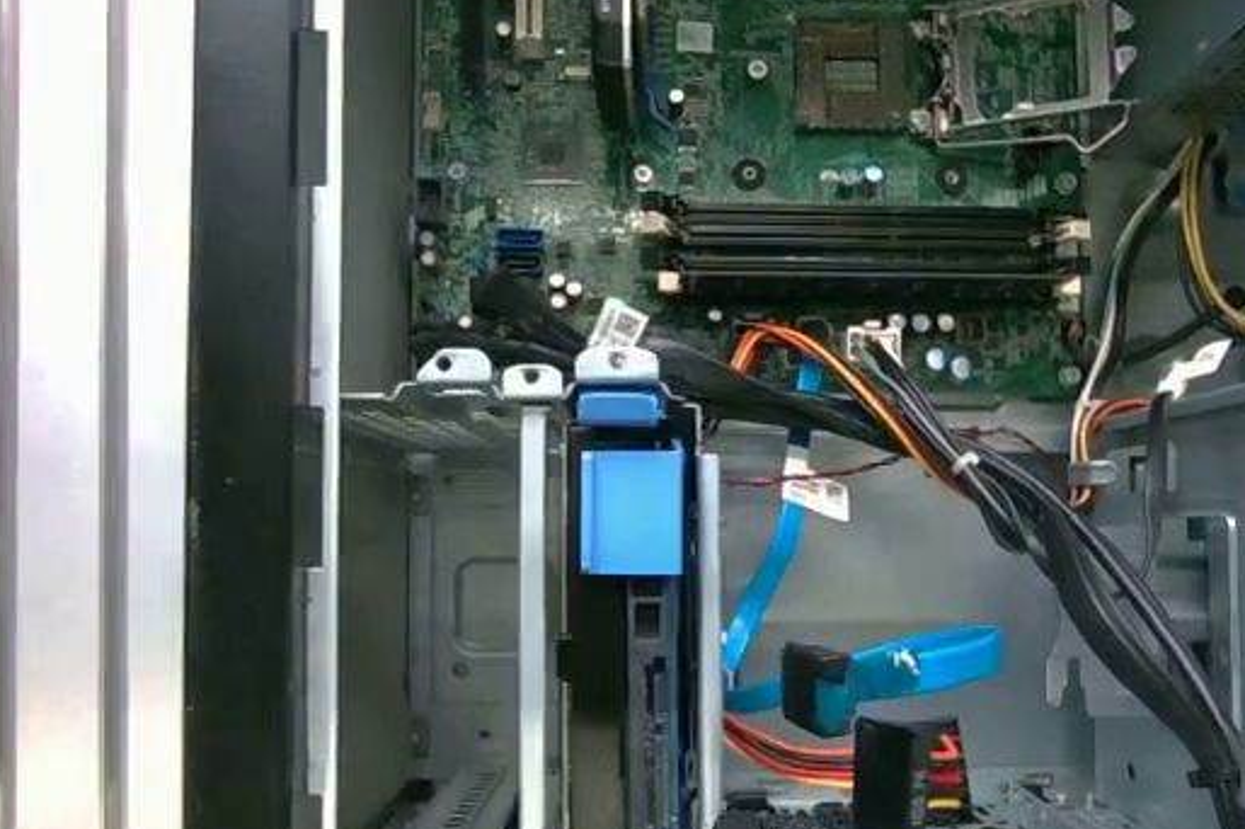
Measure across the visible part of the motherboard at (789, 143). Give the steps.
Real size ≈ 24.3 cm
Opposite edges: (416, 133), (1082, 152)
Size in the image = √((1082 - 416)² + (152 - 133)²) = 666 px
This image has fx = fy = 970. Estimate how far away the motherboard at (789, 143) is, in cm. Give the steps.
Depth = focal length × real size / size in the image = 970 × 24.3 / 666 = 35.4 cm
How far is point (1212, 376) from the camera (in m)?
0.28
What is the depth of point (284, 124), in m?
0.18
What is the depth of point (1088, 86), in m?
0.34
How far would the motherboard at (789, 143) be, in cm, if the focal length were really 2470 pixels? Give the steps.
Depth = focal length × real size / size in the image = 2470 × 24.3 / 666 = 90.1 cm
